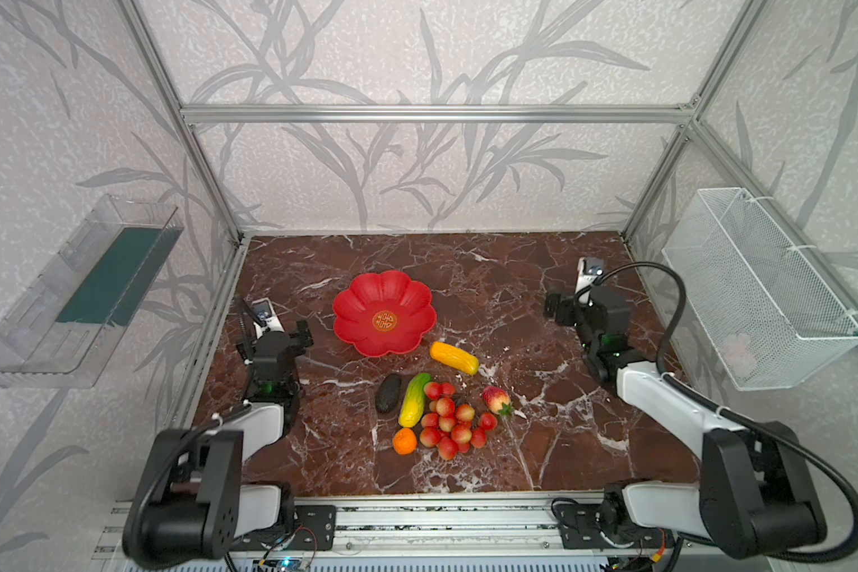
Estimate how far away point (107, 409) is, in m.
0.769
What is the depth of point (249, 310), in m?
0.733
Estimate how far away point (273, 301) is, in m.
1.084
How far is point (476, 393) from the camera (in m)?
0.928
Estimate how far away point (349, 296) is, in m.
1.059
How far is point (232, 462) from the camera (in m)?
0.457
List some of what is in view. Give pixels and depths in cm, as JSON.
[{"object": "fake strawberry with green leaf", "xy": [497, 400], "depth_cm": 86.7}, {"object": "fake orange", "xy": [404, 441], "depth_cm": 81.6}]
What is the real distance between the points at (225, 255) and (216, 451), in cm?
89.2
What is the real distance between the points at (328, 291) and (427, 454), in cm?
48.8
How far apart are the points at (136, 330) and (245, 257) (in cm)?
39.1
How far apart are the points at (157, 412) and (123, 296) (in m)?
0.412
